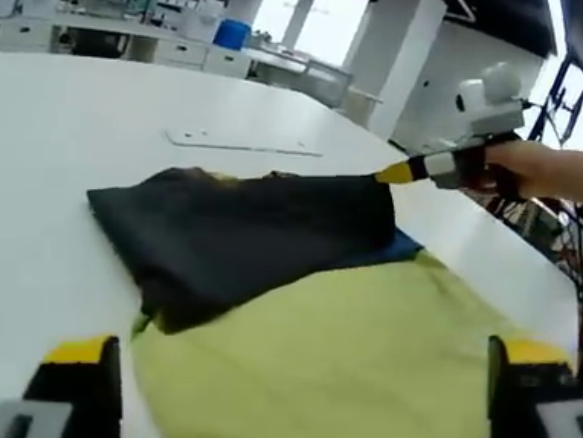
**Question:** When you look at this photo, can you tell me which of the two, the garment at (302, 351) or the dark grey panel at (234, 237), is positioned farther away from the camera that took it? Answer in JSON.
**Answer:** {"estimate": "dark grey panel"}

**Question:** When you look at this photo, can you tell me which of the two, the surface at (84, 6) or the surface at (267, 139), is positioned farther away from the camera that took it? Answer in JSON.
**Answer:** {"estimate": "surface at (84, 6)"}

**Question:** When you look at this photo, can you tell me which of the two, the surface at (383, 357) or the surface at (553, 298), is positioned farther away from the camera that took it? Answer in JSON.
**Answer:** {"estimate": "surface at (553, 298)"}

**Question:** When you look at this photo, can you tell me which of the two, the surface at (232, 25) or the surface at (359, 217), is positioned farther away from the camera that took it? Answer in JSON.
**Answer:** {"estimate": "surface at (232, 25)"}

